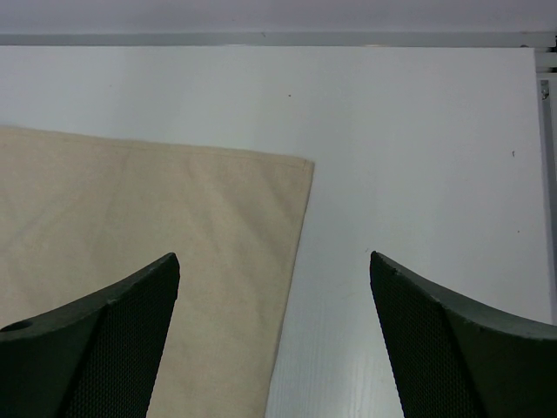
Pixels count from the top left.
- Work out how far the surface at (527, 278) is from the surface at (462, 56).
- Straight line: 27.2 cm.
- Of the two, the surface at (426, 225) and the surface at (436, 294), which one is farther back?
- The surface at (426, 225) is further away.
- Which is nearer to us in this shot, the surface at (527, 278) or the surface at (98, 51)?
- Pretty sure it's the surface at (527, 278).
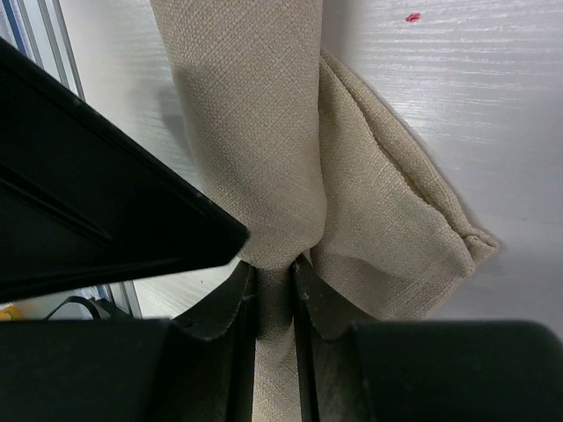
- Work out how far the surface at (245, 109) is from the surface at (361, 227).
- Straight line: 5.7 cm.
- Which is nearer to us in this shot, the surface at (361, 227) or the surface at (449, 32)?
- Pretty sure it's the surface at (449, 32).
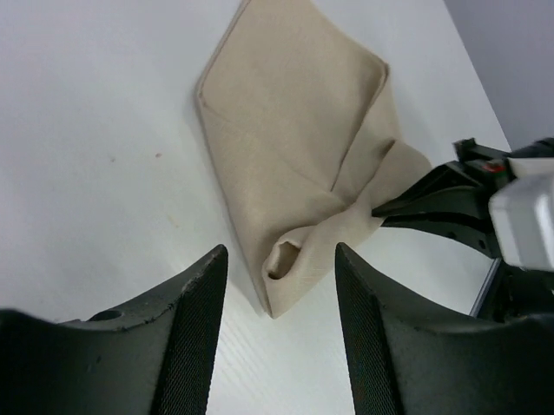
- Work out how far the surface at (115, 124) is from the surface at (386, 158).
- Straight line: 27.4 cm.
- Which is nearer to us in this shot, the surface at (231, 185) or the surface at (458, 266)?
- Pretty sure it's the surface at (231, 185).
